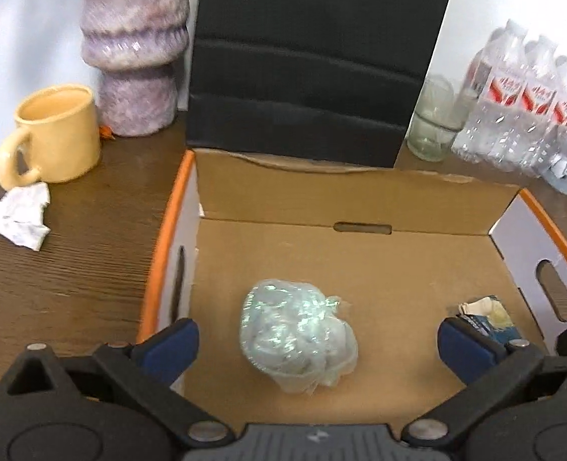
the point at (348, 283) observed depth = 307 mm
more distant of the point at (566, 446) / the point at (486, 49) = The point at (486, 49)
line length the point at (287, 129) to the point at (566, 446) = 410 mm
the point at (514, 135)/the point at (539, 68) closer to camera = The point at (539, 68)
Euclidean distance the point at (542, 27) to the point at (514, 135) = 181 mm
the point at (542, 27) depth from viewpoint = 399 mm
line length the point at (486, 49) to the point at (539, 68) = 87 mm
